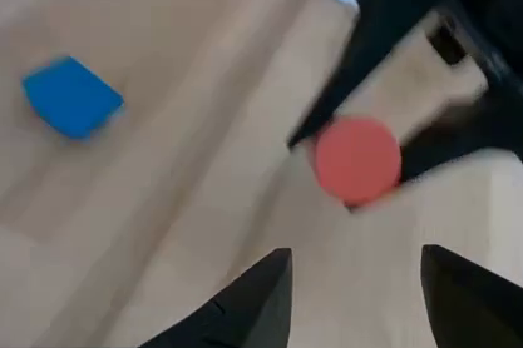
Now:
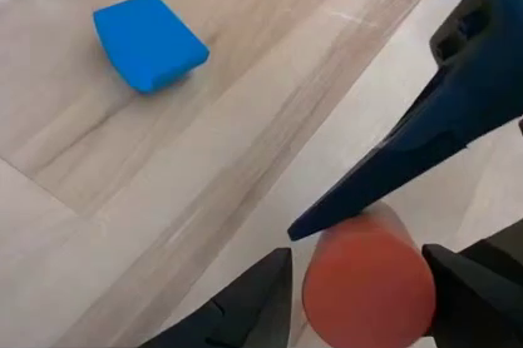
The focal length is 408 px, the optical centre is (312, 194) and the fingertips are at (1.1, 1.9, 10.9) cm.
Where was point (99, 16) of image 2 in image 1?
[29, 84]
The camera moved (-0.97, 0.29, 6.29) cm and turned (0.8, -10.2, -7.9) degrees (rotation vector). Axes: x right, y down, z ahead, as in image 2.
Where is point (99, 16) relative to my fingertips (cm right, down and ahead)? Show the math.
Match in image 1: (29, 84)
Lens distortion: small
With the camera's turn undone = (29, 84) rotated by (-0.8, 10.2, 7.9) degrees = (141, 71)
Parallax in y = 71 − 16 = 55 px
Pixels from centre = 71 − 194 = -123 px
Depth = (focal length × move down − pixels from centre × move ahead) ÷ parallax = (408 × 0.29 − (-123) × 6.29) ÷ 55 = (118.32 − (-773.67)) ÷ 55 = 891.99 ÷ 55 = 16.2 cm
Right of the camera ≈ -8.6 cm
Down from the camera ≈ -7.2 cm
From the fingertips = (right, down, depth) − fingertips = (-8.6, -7.2, 16.2) − (1.1, 1.9, 10.9) = (-9.7, -9.1, 5.3) cm
Would closing now pinch that exact spot? no
